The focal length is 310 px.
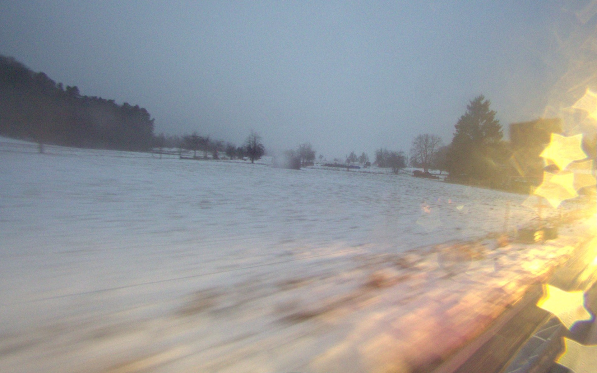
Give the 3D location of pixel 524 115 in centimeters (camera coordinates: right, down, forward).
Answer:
(688, -194, 924)

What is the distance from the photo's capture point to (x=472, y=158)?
6313cm

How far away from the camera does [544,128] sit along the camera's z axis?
29.4 ft

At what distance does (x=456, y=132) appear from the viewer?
65377 mm

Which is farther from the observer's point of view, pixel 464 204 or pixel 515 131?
pixel 464 204

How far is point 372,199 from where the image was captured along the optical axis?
1867 centimetres

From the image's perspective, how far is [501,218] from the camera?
15.5 meters

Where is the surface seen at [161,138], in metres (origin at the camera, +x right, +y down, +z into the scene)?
(-29.67, -9.60, 69.04)

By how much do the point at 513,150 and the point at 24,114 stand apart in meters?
51.4

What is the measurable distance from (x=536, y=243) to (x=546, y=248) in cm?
89

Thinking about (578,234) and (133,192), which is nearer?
(578,234)

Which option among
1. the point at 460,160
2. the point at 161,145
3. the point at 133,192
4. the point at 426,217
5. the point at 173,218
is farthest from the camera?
the point at 161,145

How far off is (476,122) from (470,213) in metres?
56.6

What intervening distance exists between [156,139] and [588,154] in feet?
308

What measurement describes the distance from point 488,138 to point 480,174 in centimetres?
979

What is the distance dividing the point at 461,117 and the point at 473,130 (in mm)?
3904

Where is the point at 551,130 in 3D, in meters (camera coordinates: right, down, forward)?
(7.38, -1.44, 8.86)

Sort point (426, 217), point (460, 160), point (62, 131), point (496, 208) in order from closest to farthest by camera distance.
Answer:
point (426, 217) < point (496, 208) < point (62, 131) < point (460, 160)

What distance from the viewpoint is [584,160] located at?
2577 inches

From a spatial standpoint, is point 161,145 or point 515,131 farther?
point 161,145

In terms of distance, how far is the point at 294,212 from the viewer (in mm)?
11438

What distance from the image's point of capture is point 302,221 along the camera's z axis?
32.3ft

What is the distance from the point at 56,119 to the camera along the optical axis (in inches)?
1633
